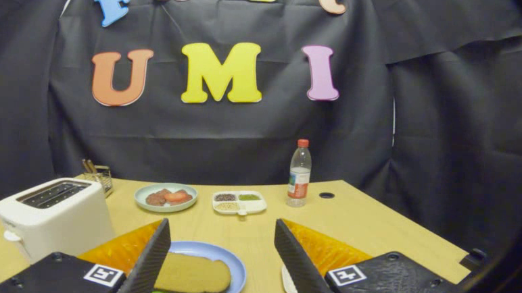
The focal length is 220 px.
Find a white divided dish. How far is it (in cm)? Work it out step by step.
Position in the image: (239, 202)
Edges: (211, 203), (266, 203)
Size in the image = 266 - 211 = 55 px
Real size ≈ 16.8 cm
Distance = focal length * real size / size in the image = 220 * 16.8 / 55 = 67.2 cm
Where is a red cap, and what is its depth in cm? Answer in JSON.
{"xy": [303, 144], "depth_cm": 60.5}
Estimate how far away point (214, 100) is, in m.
0.97
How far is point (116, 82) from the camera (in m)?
0.93
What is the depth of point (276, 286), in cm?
27.0
